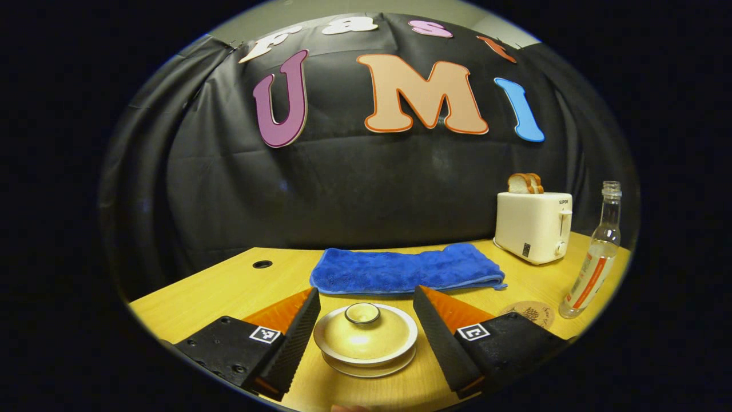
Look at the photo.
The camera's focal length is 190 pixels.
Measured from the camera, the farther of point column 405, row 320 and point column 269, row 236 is point column 269, row 236.
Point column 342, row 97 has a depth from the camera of 15.2 inches.
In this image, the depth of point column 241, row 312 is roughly 7.2 inches.
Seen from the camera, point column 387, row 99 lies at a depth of 14.1 inches.
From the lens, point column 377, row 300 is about 9.6 inches away.
